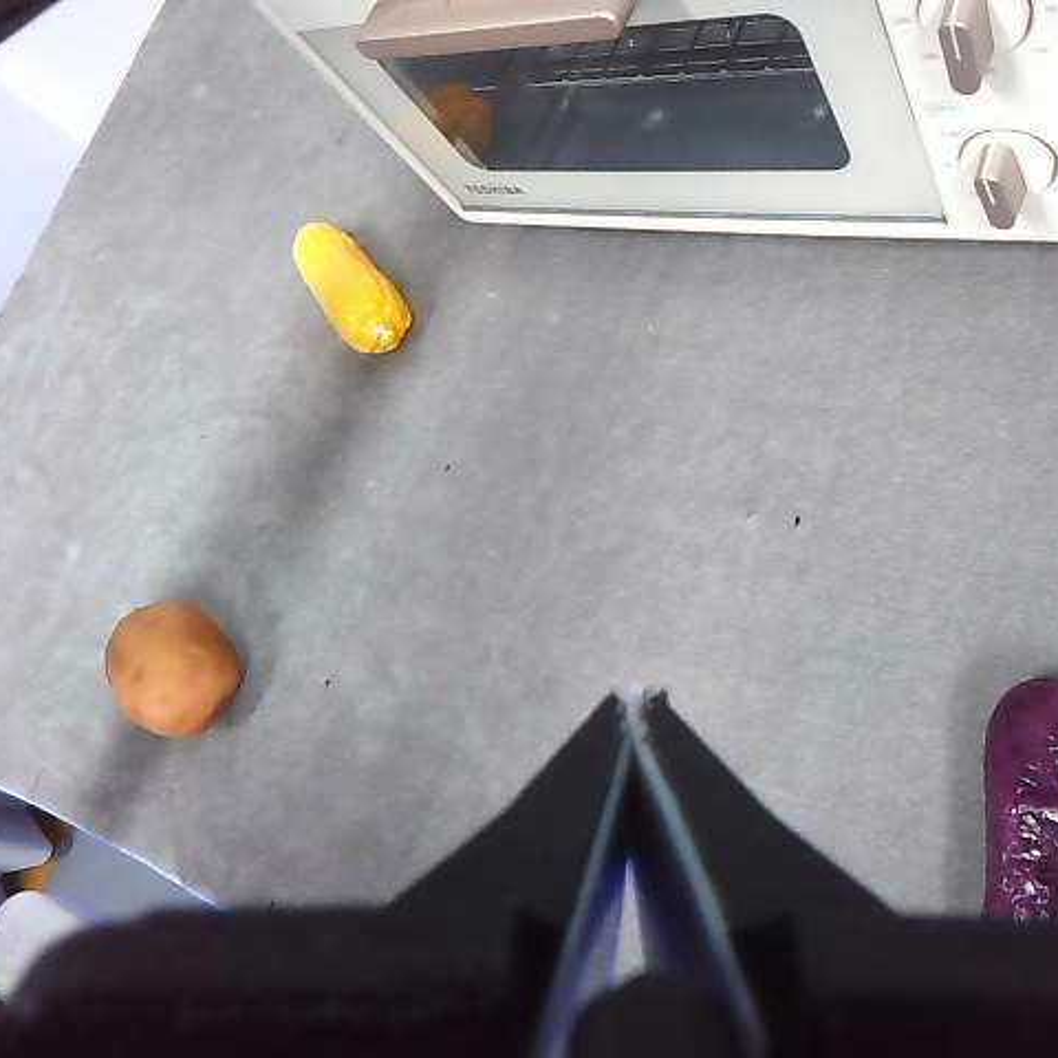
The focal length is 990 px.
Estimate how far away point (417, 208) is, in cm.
67.2
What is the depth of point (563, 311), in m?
0.579
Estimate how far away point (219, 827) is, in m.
0.549
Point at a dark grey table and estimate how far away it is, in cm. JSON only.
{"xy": [691, 441], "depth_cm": 50.6}
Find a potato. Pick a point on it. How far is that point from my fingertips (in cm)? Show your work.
Where the fingertips would meet: pixel (640, 717), depth ≈ 13.4 cm
Potato: pixel (173, 668), depth ≈ 54.0 cm
Ahead = object depth − fingertip depth = 54.0 − 13.4 = 40.6 cm
Right of the fingertips ≈ -25.3 cm
Down from the fingertips ≈ 5.2 cm
Straight-line distance = √(ahead² + right² + down²) = √(40.6² + (-25.3)² + 5.2²) = 48.1 cm
